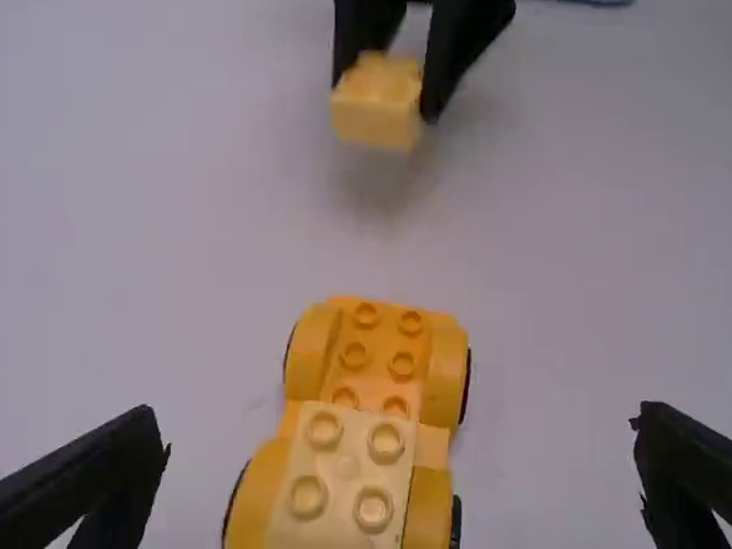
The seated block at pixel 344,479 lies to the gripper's left.
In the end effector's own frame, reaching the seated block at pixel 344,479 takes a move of 1.4 cm left, 3.2 cm down and 1.4 cm forward.
